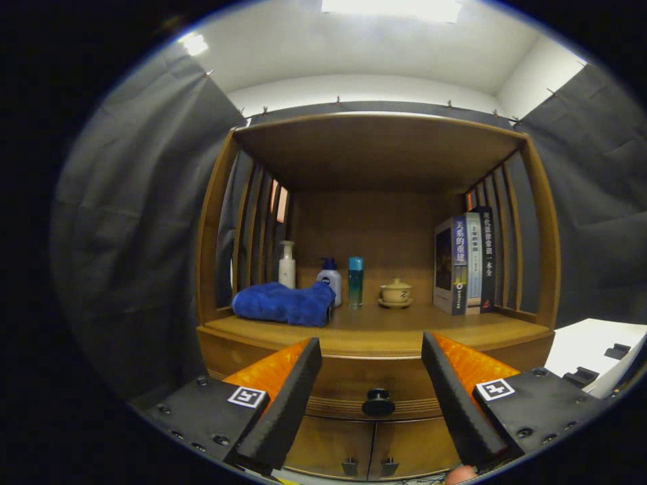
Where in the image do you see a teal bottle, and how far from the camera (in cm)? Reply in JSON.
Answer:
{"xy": [355, 281], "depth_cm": 55.7}

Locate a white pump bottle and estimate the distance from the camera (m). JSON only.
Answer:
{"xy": [287, 265], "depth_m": 0.590}

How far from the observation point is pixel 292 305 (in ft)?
1.17

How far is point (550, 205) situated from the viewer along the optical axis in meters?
0.21

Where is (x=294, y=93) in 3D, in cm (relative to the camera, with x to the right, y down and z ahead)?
(-38.6, -165.6, 166.0)

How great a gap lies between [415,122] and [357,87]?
188.1 cm

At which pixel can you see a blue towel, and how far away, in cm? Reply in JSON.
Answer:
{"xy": [283, 304], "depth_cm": 35.7}

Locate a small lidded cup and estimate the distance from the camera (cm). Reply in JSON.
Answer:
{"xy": [396, 293], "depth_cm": 51.5}

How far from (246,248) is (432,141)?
45.2 cm

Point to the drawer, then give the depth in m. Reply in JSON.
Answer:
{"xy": [367, 383], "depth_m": 0.230}

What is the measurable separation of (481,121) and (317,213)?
1619mm

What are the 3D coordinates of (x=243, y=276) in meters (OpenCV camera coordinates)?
(-0.172, 0.079, 0.444)

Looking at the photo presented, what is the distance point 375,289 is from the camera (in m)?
0.62

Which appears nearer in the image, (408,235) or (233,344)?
(233,344)

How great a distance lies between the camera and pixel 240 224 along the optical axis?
1.432ft

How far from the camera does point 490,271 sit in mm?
384

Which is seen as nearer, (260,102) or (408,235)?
(408,235)

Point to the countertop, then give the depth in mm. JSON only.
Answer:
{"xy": [396, 330], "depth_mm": 332}

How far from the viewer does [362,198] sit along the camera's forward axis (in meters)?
0.66

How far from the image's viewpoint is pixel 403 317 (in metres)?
0.42

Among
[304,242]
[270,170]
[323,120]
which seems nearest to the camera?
[323,120]

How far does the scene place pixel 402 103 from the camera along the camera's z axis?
132.1 cm

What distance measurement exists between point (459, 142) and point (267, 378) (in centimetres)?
47.0
